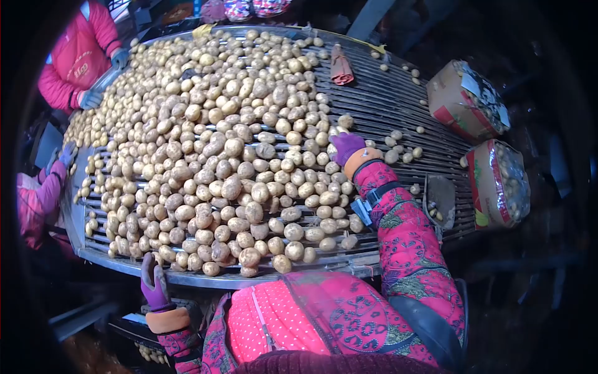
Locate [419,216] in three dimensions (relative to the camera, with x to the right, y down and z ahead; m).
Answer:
(0.209, 0.049, 0.315)

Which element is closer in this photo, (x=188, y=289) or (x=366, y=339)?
(x=366, y=339)

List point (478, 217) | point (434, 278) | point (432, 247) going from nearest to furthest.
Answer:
1. point (434, 278)
2. point (432, 247)
3. point (478, 217)

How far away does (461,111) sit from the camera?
627 millimetres

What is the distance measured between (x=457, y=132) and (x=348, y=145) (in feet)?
2.680

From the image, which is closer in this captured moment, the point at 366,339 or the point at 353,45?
the point at 366,339

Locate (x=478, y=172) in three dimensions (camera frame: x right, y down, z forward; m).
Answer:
(0.831, -0.086, 0.663)

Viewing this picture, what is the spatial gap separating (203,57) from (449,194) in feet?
3.538

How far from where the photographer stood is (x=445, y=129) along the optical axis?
791 millimetres

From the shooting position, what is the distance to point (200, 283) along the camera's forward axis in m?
0.374

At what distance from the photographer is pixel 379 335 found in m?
0.134

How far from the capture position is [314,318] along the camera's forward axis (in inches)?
7.23

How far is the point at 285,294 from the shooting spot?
0.273 metres

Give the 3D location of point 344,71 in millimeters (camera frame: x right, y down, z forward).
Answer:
(137, -449, 621)

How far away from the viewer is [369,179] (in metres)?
0.407

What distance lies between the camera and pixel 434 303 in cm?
15.8

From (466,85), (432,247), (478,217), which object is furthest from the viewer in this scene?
(478,217)

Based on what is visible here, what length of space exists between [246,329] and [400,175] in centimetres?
66.7

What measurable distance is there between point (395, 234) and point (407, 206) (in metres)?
0.068

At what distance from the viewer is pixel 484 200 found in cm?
60.8

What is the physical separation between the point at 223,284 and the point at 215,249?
8.9 cm

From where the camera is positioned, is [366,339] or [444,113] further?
[444,113]

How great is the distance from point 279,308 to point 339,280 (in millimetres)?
97
